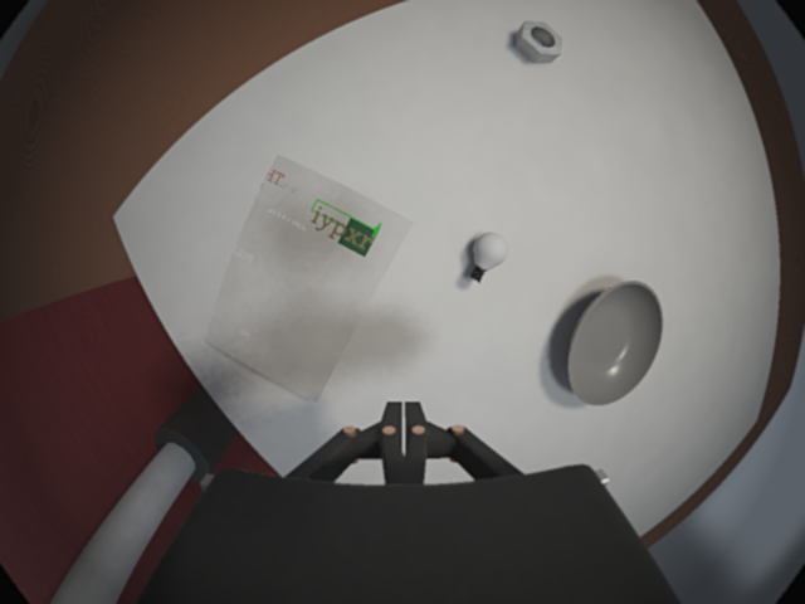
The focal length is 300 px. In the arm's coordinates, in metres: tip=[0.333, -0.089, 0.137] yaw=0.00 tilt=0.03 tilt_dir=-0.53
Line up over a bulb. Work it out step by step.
Bulb: at (488, 254)
Going straight down, the gripper lands at: (398, 325)
Offset right in the picture: about 0.066 m
Offset up in the picture: about 0.061 m
Picture right, in the arm's axes = (cos(yaw), sin(yaw)) = (cos(0.00), sin(0.00)) = (1.000, 0.000)
Picture up, in the arm's axes = (-sin(yaw), cos(yaw)) = (0.000, 1.000)
Move = offset right * picture right + offset up * picture up = 0.066 * (1.000, 0.000) + 0.061 * (0.000, 1.000) = (0.066, 0.061) m
Target = tip + move = (0.333, -0.089) + (0.066, 0.061) = (0.399, -0.028) m
Distance to move = sqrt(0.066^2 + 0.061^2) = 0.090 m
Lined up to begin with (within 0.02 m)? 0.090 >= 0.02, so no
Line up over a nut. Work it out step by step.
Nut: at (541, 35)
Going straight down, the gripper lands at: (398, 325)
Offset right in the picture: about 0.136 m
Offset up in the picture: about 0.274 m
Picture right, in the arm's axes = (cos(yaw), sin(yaw)) = (cos(0.00), sin(0.00)) = (1.000, 0.000)
Picture up, in the arm's axes = (-sin(yaw), cos(yaw)) = (0.000, 1.000)
Move = offset right * picture right + offset up * picture up = 0.136 * (1.000, 0.000) + 0.274 * (0.000, 1.000) = (0.136, 0.274) m
Target = tip + move = (0.333, -0.089) + (0.136, 0.274) = (0.469, 0.185) m
Distance to move = sqrt(0.136^2 + 0.274^2) = 0.306 m
Lined up to begin with (within 0.02 m)? 0.306 >= 0.02, so no
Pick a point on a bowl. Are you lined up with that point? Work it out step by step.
Bowl: at (615, 342)
Going straight down, the gripper lands at: (398, 325)
Offset right in the picture: about 0.228 m
Offset up in the picture: about -0.028 m
Picture right, in the arm's axes = (cos(yaw), sin(yaw)) = (cos(0.00), sin(0.00)) = (1.000, 0.000)
Picture up, in the arm's axes = (-sin(yaw), cos(yaw)) = (0.000, 1.000)
Move = offset right * picture right + offset up * picture up = 0.228 * (1.000, 0.000) + (-0.028) * (0.000, 1.000) = (0.228, -0.028) m
Target = tip + move = (0.333, -0.089) + (0.228, -0.028) = (0.561, -0.117) m
Distance to move = sqrt(0.228^2 + (-0.028)^2) = 0.230 m
Lined up (within 0.02 m)? 0.230 >= 0.02, so no
